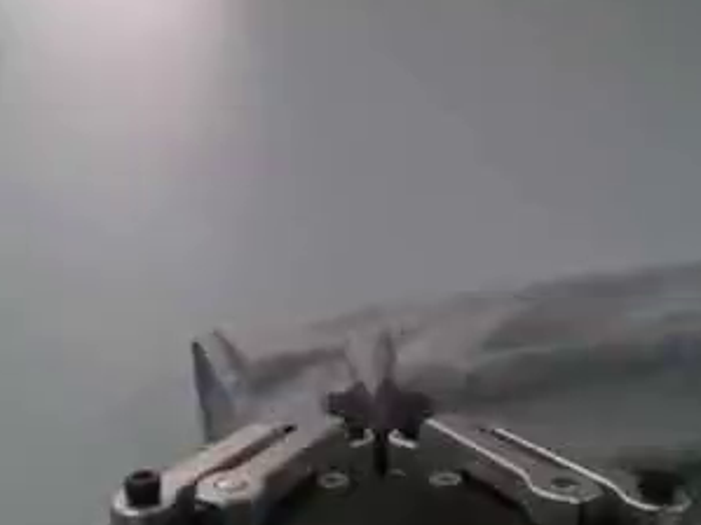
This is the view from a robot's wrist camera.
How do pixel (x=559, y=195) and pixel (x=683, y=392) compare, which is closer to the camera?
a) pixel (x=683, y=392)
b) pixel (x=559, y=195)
a)
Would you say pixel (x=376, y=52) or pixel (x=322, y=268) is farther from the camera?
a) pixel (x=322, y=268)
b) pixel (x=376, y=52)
b)
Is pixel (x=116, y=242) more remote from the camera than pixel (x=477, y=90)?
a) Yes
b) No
b)
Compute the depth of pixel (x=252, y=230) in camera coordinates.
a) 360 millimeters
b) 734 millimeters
a)
